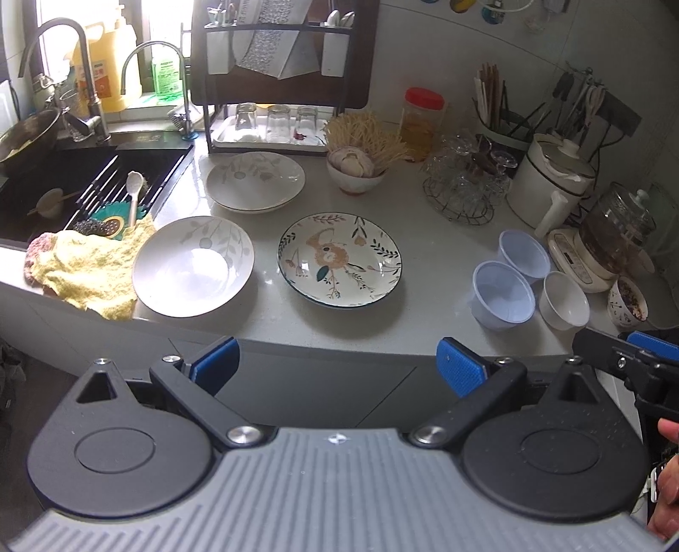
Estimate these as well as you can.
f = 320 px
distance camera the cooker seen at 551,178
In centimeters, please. Approximately 54.8 cm
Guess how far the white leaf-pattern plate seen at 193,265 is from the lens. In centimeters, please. Approximately 45.5 cm
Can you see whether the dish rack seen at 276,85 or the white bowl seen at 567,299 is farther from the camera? The dish rack
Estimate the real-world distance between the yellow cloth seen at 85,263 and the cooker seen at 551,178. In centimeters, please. Approximately 90.8 cm
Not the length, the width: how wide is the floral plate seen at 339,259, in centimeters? Approximately 18.9 cm
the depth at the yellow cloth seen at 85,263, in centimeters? Approximately 41.1 cm
